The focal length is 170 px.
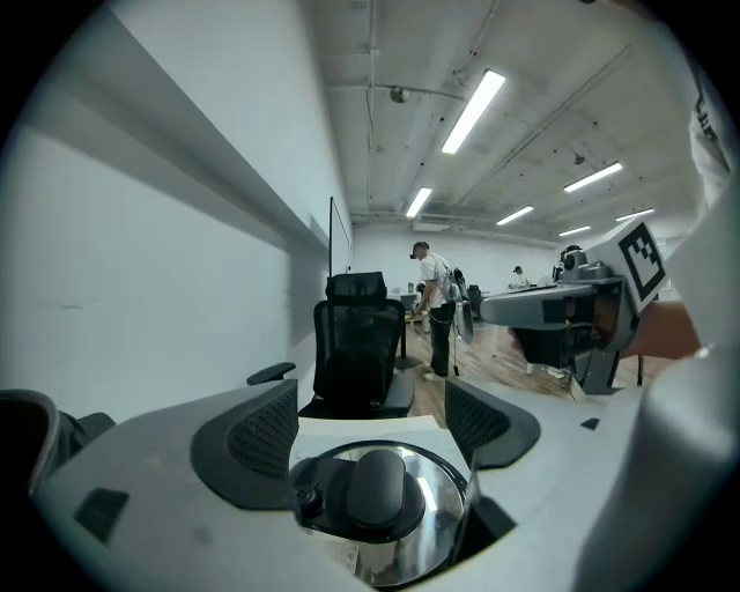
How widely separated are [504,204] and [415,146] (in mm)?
3357

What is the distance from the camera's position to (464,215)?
13.900ft

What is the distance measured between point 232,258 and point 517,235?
6.750m

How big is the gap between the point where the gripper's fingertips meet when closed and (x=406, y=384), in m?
0.520

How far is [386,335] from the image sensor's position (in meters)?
0.858

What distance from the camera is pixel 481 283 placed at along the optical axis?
4724mm

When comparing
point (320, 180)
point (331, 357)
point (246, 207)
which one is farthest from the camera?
point (320, 180)

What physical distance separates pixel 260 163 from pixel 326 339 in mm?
859

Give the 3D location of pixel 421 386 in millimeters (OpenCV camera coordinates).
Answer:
(541, 1000, 1764)

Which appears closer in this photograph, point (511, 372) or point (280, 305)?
point (280, 305)

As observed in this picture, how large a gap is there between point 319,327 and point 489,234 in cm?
580.9

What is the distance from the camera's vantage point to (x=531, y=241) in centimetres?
466.2

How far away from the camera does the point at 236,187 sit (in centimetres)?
52.3

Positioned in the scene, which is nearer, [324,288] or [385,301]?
[385,301]

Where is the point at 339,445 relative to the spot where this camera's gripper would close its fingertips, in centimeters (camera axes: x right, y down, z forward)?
(-7.0, 22.9, 15.7)

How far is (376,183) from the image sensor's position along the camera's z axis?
3.182 m

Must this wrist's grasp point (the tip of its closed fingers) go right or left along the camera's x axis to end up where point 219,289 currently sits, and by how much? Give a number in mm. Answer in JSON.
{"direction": "left", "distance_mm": 563}

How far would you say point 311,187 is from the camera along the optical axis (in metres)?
1.097

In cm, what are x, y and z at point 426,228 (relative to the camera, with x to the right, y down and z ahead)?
(155.0, -196.8, 473.5)

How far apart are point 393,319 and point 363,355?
0.239 meters

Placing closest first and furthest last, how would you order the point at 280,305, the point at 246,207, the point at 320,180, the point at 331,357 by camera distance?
1. the point at 246,207
2. the point at 331,357
3. the point at 280,305
4. the point at 320,180

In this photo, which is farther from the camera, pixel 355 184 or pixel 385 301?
pixel 355 184

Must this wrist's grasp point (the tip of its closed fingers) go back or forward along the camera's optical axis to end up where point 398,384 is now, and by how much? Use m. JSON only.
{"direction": "forward", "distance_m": 0.443}

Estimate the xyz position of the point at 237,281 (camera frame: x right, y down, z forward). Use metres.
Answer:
(-0.558, -0.061, 0.618)

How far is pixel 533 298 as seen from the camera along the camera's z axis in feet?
0.385

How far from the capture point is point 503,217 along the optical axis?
3931 millimetres

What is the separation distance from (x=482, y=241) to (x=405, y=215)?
2673 millimetres
